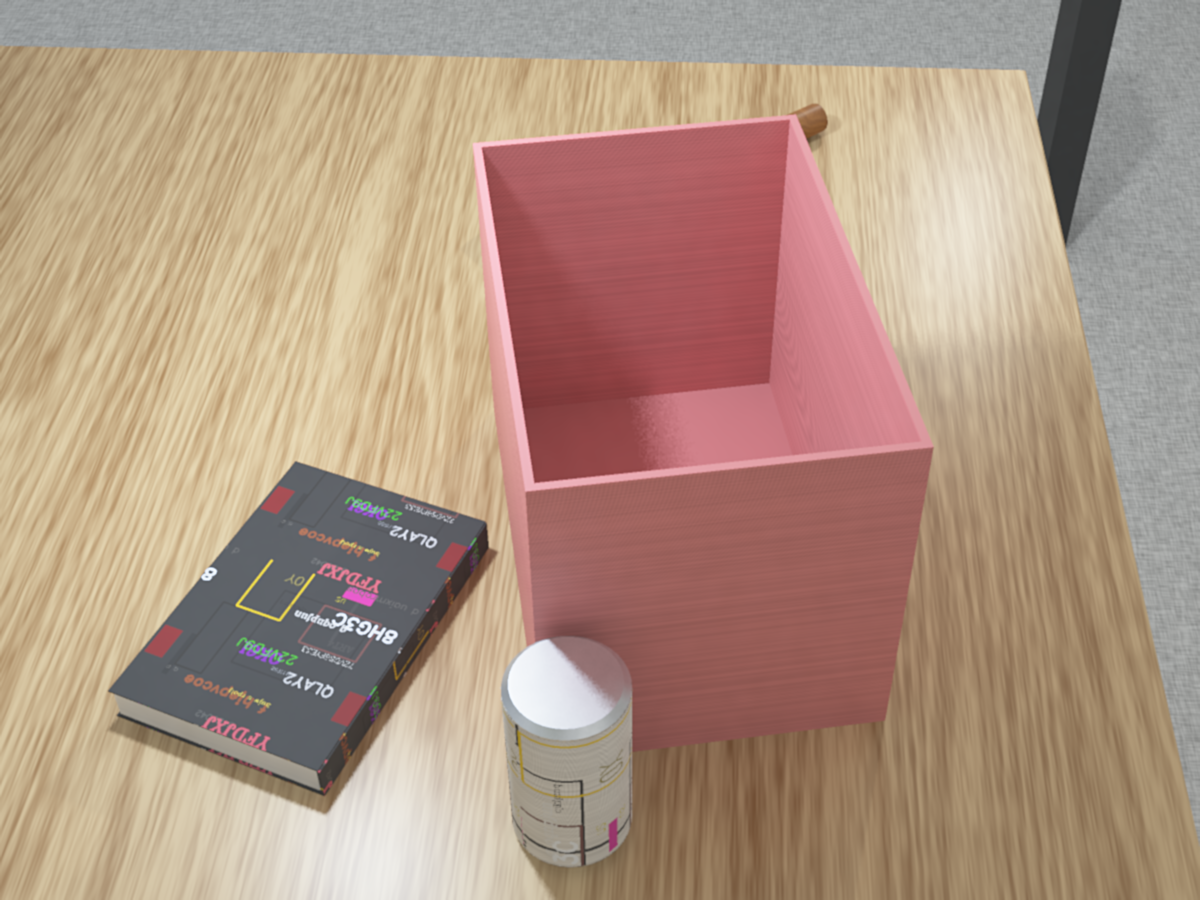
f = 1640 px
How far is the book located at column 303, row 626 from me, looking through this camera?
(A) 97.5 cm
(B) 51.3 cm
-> A
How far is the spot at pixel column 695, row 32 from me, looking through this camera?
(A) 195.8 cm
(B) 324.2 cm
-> B
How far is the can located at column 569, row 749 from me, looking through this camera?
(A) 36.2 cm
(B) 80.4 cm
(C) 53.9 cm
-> B
